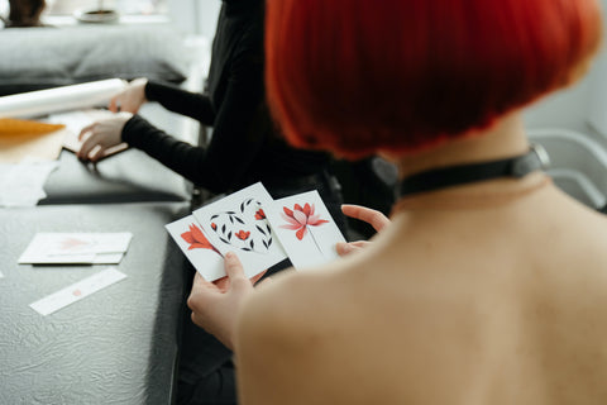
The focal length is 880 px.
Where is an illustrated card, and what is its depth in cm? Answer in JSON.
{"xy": [76, 248], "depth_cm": 110.3}
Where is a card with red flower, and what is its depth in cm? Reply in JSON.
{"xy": [243, 228], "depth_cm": 100.2}
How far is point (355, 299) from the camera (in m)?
0.638
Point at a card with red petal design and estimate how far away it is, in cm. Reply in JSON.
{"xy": [305, 229], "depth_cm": 99.1}
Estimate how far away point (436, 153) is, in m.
0.649
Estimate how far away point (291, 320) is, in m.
0.640
